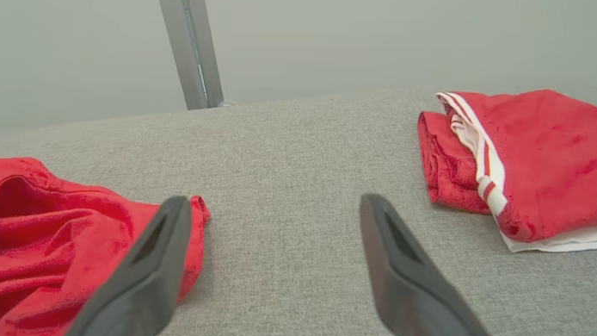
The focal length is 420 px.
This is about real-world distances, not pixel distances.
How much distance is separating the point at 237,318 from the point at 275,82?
61.1 cm

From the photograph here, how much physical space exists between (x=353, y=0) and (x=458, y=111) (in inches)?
17.28

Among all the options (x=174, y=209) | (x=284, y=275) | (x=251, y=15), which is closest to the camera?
(x=174, y=209)

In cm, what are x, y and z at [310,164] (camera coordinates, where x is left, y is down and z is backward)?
(-1.0, -0.3, -33.6)

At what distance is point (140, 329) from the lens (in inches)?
2.92

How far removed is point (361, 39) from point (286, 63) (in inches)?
5.31

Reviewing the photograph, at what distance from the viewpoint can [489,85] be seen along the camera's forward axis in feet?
2.601

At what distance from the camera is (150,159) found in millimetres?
362

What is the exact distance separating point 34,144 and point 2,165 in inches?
6.72

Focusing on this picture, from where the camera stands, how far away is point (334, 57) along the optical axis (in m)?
0.762

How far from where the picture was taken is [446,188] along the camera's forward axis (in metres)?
0.281

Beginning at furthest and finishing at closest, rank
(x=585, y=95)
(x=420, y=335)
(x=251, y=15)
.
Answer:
1. (x=251, y=15)
2. (x=585, y=95)
3. (x=420, y=335)

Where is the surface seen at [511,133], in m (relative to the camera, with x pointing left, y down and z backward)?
(-0.155, -0.025, -0.325)

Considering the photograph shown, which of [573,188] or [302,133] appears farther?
[302,133]

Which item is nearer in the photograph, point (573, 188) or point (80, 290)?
point (80, 290)

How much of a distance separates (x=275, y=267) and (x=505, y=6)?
0.673m

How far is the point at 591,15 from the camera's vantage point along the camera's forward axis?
0.732 m

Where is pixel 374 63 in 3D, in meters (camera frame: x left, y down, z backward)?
(-0.134, -0.185, -0.769)

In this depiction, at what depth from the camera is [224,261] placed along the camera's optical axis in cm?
25.3

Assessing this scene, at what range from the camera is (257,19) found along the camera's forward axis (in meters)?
0.721

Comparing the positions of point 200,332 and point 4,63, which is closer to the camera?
point 200,332

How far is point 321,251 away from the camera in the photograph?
0.843 feet

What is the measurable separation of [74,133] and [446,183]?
37.7 centimetres
